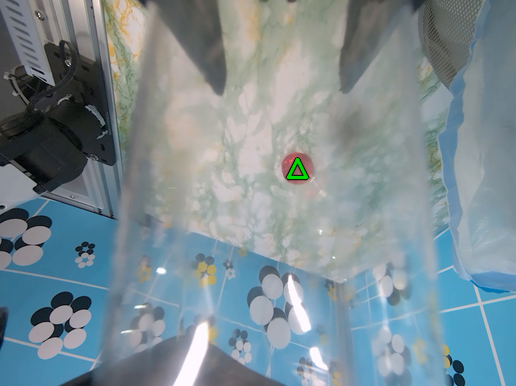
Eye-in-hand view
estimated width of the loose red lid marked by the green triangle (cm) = 6.4
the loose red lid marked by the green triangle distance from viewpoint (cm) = 43.1
